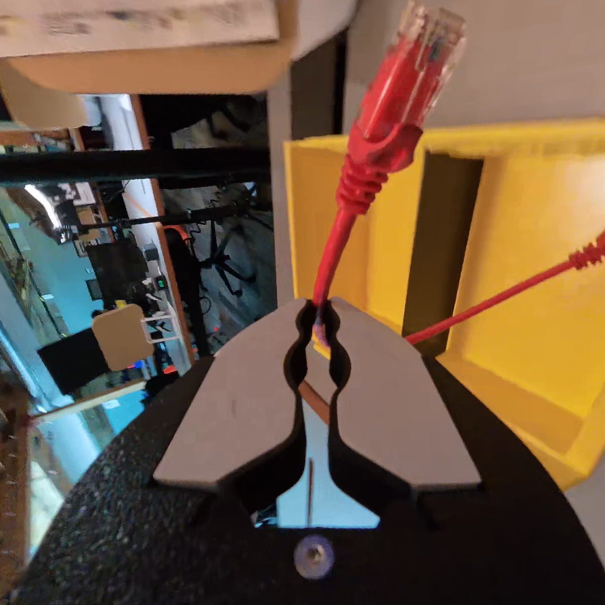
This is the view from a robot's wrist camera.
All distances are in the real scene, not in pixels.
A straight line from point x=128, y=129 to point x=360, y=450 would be 1744 millimetres long.
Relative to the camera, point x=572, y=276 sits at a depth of 235 millimetres.
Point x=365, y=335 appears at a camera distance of 101 millimetres.
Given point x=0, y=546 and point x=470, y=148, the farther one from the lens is point x=0, y=546.
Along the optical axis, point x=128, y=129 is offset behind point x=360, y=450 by 1407 millimetres.
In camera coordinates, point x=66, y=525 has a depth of 55 millimetres.
